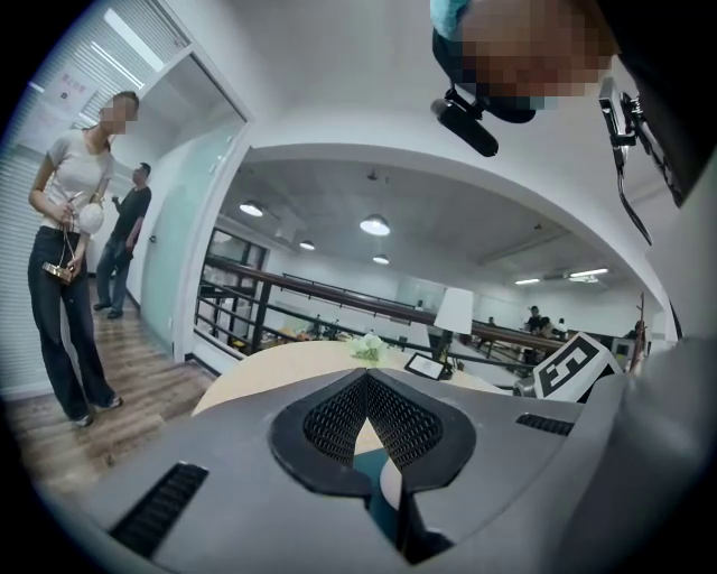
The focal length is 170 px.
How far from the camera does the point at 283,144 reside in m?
1.168

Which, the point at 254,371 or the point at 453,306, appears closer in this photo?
the point at 254,371

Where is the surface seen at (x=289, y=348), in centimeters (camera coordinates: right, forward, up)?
(-27.0, 57.2, -23.0)

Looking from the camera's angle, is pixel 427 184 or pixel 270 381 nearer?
pixel 270 381

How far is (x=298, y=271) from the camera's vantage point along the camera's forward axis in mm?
6170

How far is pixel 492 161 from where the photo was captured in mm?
953

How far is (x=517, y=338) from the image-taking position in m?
0.928

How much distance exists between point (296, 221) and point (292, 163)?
183.1 centimetres

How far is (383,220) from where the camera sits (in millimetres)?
2620

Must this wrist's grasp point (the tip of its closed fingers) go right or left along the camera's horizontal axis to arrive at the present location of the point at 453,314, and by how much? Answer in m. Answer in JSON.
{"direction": "right", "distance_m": 0.350}

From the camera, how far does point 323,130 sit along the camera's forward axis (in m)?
1.145

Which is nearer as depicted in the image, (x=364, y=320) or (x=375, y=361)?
(x=375, y=361)

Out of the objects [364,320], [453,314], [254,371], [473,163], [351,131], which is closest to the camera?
[254,371]

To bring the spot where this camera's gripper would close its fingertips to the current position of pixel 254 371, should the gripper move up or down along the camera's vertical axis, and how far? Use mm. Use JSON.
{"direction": "down", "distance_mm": 167}

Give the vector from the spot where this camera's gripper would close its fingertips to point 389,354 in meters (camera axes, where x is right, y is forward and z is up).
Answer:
(0.116, 0.654, -0.275)

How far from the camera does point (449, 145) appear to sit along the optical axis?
1.005 metres

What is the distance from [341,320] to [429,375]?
563.1 cm

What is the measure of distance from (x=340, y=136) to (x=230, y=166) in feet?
3.257

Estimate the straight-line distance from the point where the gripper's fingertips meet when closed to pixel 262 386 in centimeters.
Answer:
36.6

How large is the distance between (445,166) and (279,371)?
5.218 ft

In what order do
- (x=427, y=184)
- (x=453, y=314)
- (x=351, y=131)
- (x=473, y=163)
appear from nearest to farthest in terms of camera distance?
(x=453, y=314)
(x=473, y=163)
(x=351, y=131)
(x=427, y=184)

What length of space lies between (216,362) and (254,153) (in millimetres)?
2078

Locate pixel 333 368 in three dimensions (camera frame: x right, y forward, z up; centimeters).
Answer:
(-9.8, 51.8, -27.2)

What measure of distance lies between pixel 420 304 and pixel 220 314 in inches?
262.72

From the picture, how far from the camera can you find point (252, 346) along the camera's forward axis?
44.55 inches

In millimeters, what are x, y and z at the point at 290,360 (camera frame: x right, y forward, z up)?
(-230, 487, -238)

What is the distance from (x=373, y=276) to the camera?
5.912 meters
